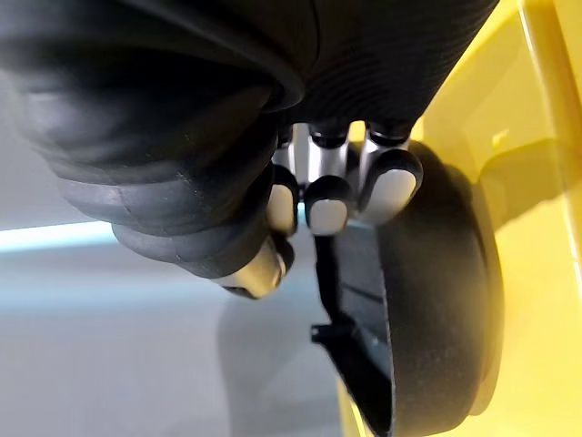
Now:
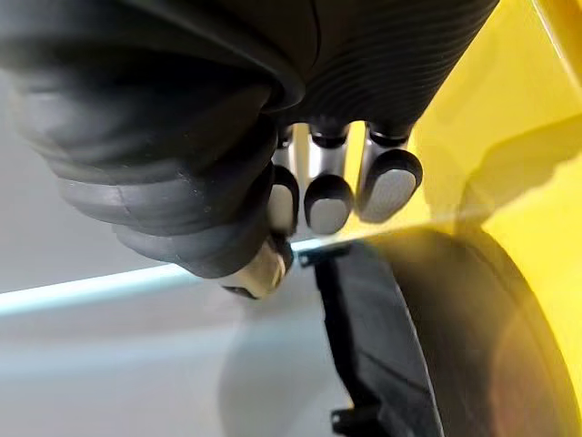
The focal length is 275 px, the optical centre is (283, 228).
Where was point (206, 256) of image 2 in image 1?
on the gripper
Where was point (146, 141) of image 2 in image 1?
on the gripper
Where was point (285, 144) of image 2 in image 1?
on the gripper
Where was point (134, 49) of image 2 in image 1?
on the gripper
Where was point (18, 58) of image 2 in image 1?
on the gripper
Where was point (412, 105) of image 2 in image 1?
on the gripper
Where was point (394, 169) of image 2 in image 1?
on the gripper
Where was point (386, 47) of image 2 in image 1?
on the gripper
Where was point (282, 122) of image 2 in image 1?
on the gripper
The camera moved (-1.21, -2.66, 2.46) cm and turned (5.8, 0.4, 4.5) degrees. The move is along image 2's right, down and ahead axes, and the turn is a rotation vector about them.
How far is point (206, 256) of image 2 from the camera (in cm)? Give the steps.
Same point in image 1: it moves with the camera, so can't triangulate
Depth ~ 7.2 cm
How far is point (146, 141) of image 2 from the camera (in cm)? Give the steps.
Same point in image 1: it moves with the camera, so can't triangulate
Depth ~ 4.4 cm
